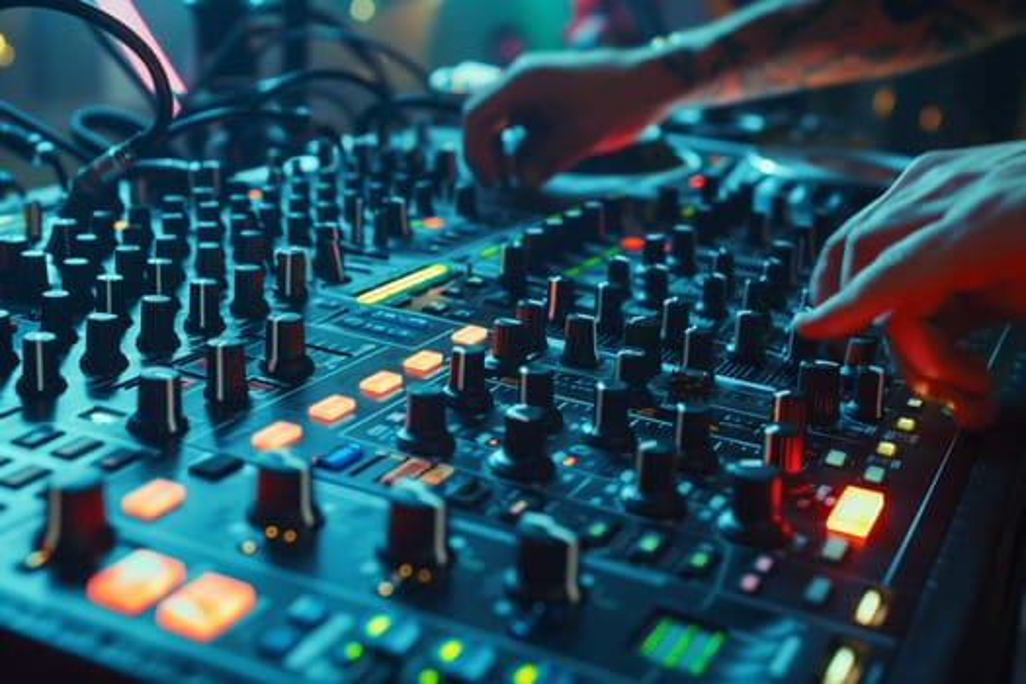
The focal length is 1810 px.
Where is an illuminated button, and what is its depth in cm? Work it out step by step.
Pixel: (206, 606)
Edges: (157, 622), (255, 591)
Apparent size = √((255 − 157)² + (622 − 591)²) = 103 px
Physical size ≈ 1.6 cm
Distance from the camera = focal length × physical size / apparent size = 1810 × 1.6 / 103 = 28.1 cm
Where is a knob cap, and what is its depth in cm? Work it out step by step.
Pixel: (75, 524)
Edges: (71, 577), (79, 470)
Apparent size = √((79 − 71)² + (577 − 470)²) = 107 px
Physical size ≈ 1.8 cm
Distance from the camera = focal length × physical size / apparent size = 1810 × 1.8 / 107 = 30.4 cm
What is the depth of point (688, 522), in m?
0.33
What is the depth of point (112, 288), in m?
0.42
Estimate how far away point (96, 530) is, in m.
0.30
